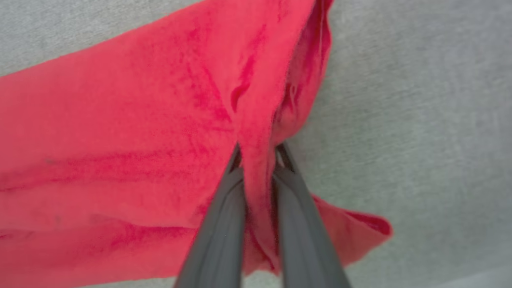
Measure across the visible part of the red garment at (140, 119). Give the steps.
Actual size ≈ 15.0 cm
Endpoints: (133, 30), (154, 278)
Apparent size = √((154 − 133)² + (278 − 30)²) = 249 px
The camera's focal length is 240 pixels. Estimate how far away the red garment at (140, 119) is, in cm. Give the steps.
Depth = focal length × actual size ÷ apparent size = 240 × 15.0 ÷ 249 = 14.5 cm
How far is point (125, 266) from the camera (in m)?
0.146
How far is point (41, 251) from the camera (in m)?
0.158
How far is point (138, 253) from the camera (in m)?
0.143
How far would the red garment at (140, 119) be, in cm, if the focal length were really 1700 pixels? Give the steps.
Depth = focal length × actual size ÷ apparent size = 1700 × 15.0 ÷ 249 = 102.4 cm
